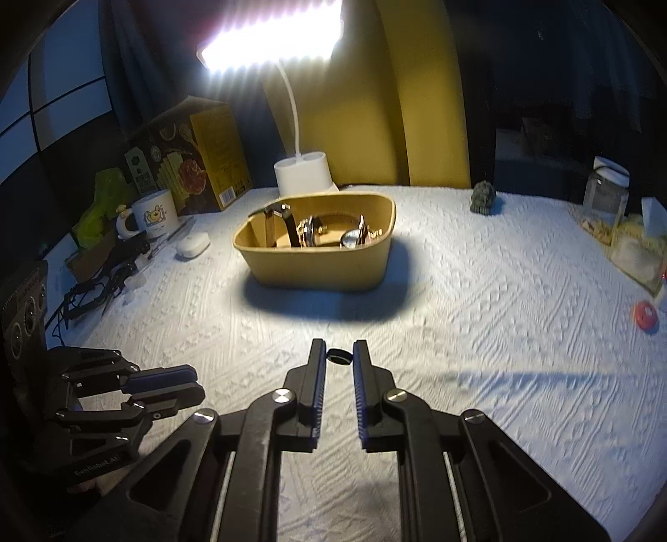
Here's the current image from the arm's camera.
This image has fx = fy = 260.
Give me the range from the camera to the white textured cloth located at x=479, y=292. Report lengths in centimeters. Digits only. 21.2
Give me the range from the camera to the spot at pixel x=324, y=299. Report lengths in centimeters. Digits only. 24.3
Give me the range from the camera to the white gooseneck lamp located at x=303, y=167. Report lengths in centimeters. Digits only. 39.0
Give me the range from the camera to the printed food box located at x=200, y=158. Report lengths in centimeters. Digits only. 39.1
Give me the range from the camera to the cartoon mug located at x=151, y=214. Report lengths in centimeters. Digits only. 40.2
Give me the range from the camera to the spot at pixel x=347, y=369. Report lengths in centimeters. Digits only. 18.4
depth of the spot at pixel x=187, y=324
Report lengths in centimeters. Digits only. 24.7
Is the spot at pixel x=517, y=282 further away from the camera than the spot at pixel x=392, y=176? nope
